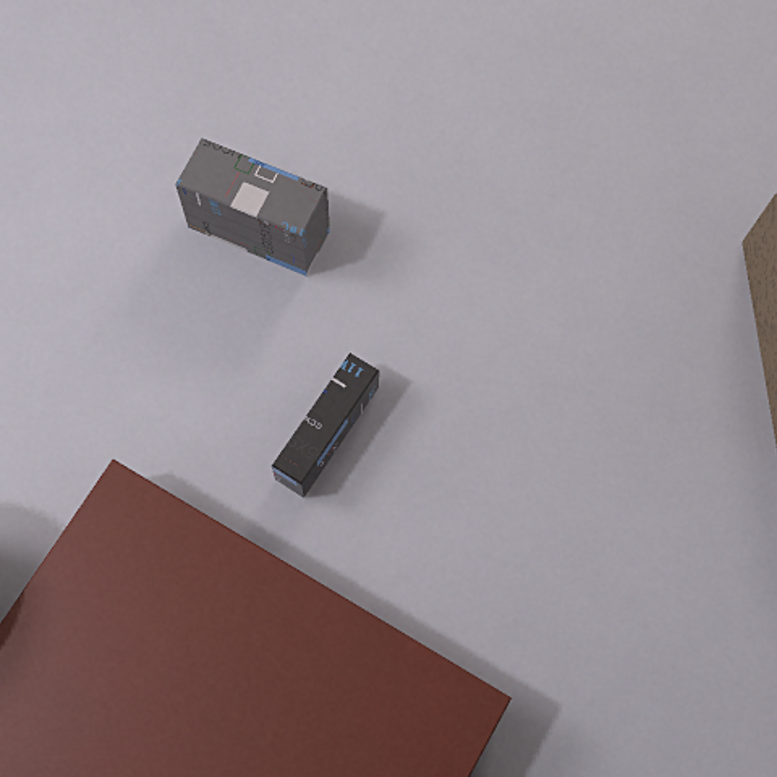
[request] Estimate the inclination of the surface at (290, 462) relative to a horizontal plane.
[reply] approx. 1 deg
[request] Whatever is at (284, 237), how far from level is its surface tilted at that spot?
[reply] approx. 89 deg
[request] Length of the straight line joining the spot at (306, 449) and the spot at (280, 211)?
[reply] approx. 4.2 inches
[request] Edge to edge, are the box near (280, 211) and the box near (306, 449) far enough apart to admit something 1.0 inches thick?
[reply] yep
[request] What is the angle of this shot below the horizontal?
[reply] approx. 71 deg
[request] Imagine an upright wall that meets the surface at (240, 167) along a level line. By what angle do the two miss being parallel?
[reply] approx. 90 deg
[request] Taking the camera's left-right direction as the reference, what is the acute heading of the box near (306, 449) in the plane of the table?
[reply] approx. 58 deg
